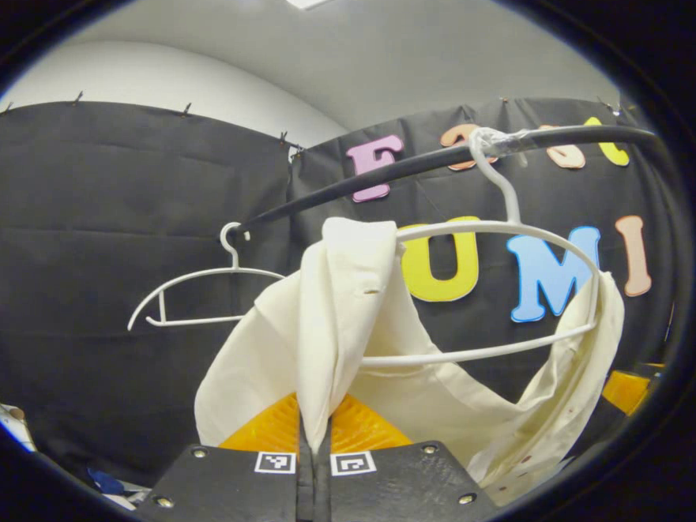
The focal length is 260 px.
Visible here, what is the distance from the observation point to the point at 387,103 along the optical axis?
6.997 ft

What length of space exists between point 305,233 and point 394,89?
2017 mm

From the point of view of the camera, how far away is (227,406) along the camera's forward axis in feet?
0.44

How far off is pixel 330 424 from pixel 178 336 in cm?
94.1

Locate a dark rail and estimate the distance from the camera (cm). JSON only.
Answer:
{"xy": [361, 181], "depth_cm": 26.1}

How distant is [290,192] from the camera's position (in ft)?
4.29

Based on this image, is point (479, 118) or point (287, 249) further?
point (287, 249)

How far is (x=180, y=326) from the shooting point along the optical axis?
2.528ft

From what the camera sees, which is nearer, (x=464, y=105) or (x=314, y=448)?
(x=314, y=448)

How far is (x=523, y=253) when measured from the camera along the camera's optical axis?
2.324 ft

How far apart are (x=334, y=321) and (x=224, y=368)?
0.309ft

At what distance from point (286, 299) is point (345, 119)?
2.94 m

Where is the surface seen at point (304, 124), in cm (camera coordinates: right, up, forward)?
(-35.4, 143.1, 198.9)

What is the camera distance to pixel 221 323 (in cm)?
89.4

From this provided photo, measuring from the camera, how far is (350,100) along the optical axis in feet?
6.95

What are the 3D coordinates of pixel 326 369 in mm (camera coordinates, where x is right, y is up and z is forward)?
(-8, -56, 105)

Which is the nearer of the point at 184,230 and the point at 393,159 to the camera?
the point at 184,230

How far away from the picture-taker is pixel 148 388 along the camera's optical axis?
600 millimetres

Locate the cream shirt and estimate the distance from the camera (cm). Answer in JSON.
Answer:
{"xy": [344, 315], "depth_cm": 11.4}

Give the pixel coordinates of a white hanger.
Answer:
(513, 227)
